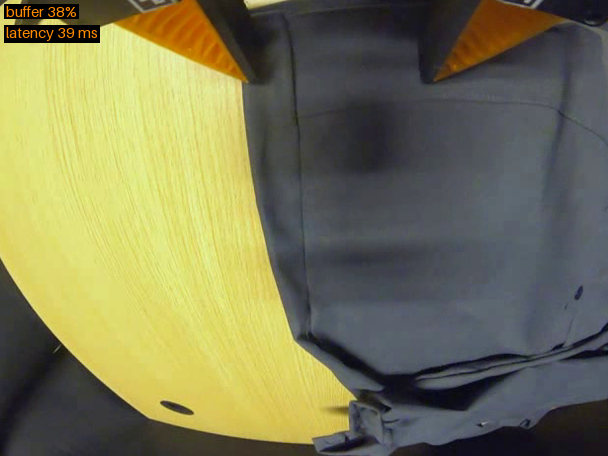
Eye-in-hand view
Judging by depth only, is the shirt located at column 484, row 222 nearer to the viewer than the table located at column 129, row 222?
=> yep
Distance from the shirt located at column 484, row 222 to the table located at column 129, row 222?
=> approx. 23.2cm
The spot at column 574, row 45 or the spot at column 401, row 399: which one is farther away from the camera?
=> the spot at column 401, row 399
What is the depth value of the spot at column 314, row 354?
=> approx. 21.5cm
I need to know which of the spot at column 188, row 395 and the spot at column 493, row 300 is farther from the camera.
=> the spot at column 188, row 395
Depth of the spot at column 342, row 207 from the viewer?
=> approx. 16.7cm
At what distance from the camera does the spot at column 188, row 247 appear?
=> approx. 20.6cm
